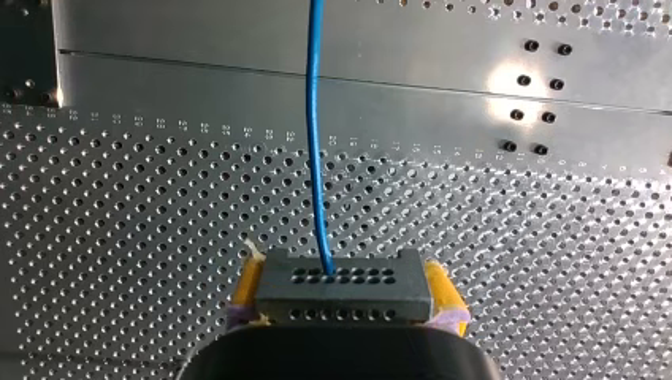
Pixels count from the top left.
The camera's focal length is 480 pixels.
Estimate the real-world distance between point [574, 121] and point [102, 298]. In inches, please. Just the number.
19.6
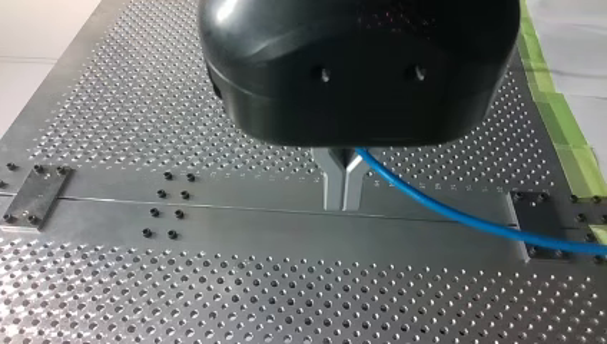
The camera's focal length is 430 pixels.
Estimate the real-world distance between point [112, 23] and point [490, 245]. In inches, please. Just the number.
29.5
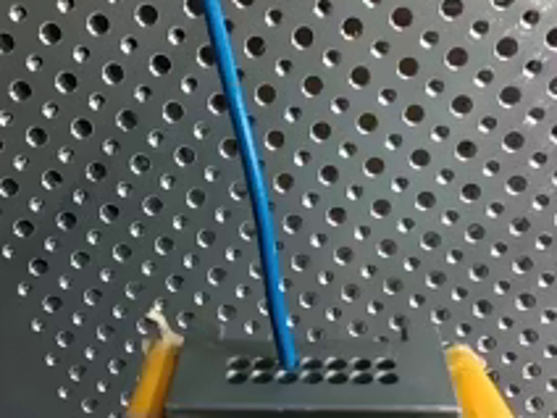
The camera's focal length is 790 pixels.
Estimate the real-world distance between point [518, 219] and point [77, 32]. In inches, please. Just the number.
8.2
